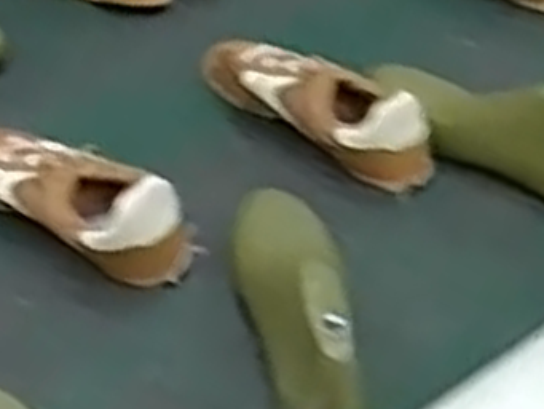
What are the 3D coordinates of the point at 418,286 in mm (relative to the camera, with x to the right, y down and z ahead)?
(109, 61, 979)

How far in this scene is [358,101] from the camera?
3.535ft

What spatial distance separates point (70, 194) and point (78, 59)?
302 mm

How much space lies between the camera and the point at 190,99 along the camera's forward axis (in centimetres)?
117.4

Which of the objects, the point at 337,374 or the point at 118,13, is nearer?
the point at 337,374

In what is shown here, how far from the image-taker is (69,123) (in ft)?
3.77

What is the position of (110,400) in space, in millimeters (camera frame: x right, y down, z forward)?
(-117, 143, 934)

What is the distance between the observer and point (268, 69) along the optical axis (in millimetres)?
1129

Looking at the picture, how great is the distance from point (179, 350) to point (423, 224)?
232mm

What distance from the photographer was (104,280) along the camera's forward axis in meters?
0.95

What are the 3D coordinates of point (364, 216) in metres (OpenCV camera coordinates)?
(0.074, 0.009, 1.049)

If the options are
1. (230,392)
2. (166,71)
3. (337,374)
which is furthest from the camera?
(166,71)

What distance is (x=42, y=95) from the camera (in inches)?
46.20

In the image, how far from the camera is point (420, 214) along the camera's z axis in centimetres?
105.4

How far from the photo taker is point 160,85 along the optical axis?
3.918 feet

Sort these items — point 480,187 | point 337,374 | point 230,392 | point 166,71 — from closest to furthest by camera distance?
1. point 337,374
2. point 230,392
3. point 480,187
4. point 166,71

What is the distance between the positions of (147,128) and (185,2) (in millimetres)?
215

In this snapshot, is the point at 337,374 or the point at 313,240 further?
the point at 313,240

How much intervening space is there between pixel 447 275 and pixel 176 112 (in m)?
0.31

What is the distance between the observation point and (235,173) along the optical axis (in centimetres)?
109.0

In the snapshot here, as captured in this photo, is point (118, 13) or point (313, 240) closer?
point (313, 240)

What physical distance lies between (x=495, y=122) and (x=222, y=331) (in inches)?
11.26

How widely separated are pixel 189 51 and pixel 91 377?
0.42 meters
